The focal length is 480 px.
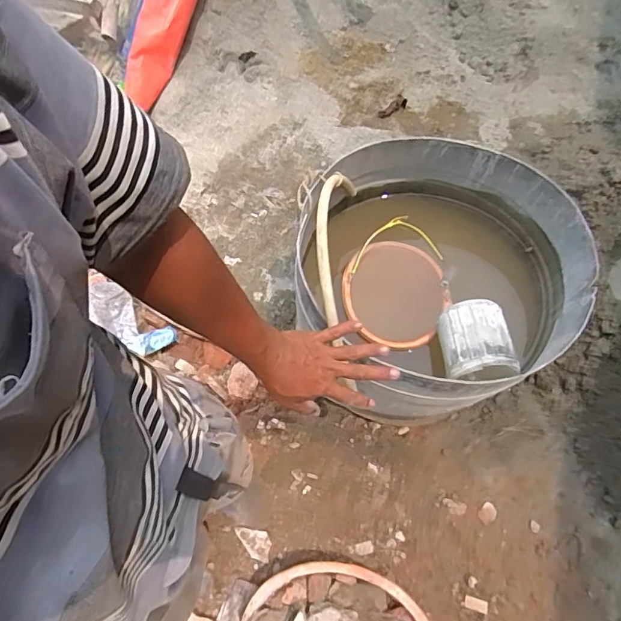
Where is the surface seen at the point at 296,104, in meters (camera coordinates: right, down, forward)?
(-0.045, -0.683, 1.597)

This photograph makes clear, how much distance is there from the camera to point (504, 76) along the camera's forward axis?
161.4 centimetres

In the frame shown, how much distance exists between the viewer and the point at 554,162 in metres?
1.40

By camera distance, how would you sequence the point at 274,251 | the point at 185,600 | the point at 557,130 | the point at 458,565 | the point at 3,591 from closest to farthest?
the point at 3,591, the point at 185,600, the point at 458,565, the point at 274,251, the point at 557,130

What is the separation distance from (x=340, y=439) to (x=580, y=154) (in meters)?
1.06

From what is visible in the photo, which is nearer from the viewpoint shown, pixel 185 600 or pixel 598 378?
pixel 185 600

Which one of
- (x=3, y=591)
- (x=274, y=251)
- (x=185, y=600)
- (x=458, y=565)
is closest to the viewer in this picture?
(x=3, y=591)

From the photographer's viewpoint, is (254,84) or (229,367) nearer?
(229,367)

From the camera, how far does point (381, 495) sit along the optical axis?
1.21 meters

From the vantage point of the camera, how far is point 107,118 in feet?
0.86

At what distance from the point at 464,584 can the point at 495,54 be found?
63.84 inches

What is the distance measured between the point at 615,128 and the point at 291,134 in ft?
3.32

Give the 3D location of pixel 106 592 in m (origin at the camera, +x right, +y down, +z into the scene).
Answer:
(-0.133, 0.183, 0.312)

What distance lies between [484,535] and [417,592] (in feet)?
0.68

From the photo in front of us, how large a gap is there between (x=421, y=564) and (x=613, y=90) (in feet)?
5.47

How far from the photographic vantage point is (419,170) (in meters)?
1.13

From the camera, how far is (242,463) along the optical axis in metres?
0.65

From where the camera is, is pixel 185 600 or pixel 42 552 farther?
pixel 185 600

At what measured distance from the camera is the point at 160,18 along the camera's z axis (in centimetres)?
145.2

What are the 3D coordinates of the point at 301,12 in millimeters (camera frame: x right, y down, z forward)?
(-33, -1057, 1704)

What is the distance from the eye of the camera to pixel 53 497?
0.28 m

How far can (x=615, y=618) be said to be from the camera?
109.3 centimetres

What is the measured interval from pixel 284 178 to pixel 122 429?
126.6cm
